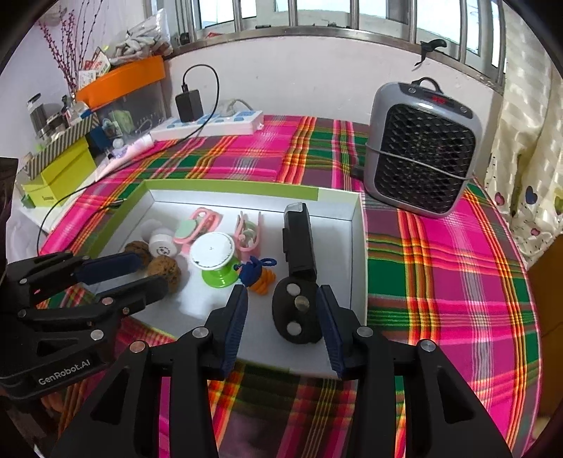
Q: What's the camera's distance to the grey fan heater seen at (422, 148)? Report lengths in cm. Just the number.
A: 15.2
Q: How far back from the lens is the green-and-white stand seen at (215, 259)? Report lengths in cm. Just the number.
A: 14.2
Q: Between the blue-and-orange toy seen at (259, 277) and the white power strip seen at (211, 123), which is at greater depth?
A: white power strip
